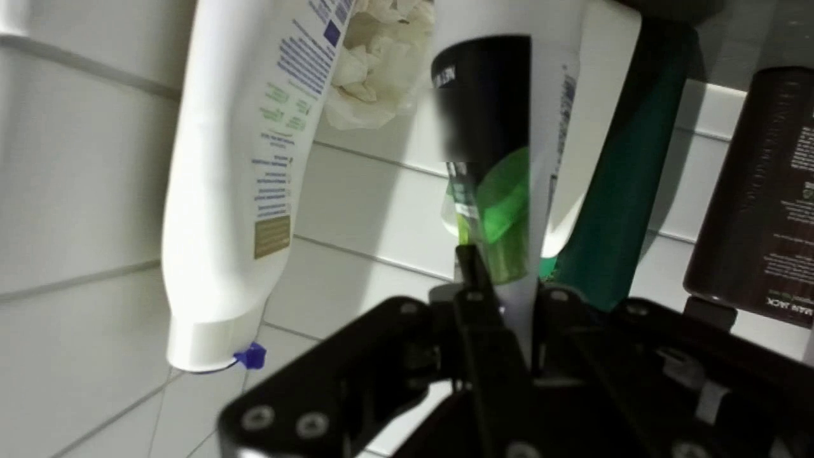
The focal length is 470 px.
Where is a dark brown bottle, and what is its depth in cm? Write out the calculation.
Pixel: (757, 203)
Opposite edges: (748, 91), (748, 311)
Size in pixels = 311 − 91 = 220 px
Physical size ≈ 12.9 cm
Depth = focal length × physical size / size in pixels = 470 × 12.9 / 220 = 27.6 cm
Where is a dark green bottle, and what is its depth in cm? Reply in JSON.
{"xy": [630, 184], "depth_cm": 24.5}
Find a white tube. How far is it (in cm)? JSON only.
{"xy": [556, 95], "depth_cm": 13.4}
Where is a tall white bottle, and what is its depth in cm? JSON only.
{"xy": [229, 166], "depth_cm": 17.0}
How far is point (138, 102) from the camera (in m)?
0.169
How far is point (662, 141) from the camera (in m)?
0.245
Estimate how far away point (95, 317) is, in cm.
17.7
